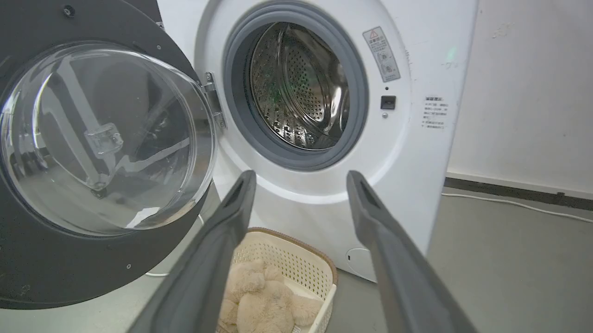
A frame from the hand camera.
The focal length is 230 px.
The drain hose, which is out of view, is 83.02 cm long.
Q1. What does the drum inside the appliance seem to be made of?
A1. The drum seems to be made of shiny, perforated metal.

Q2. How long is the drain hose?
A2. The drain hose is 83.02 cm long.

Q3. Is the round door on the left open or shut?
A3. Wide open

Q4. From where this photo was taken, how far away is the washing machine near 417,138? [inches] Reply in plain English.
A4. The range from the camera to the washing machine near 417,138 is 14 in.

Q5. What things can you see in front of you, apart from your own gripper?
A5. Washing machine, basket, plush toy, white cable, wall, floor

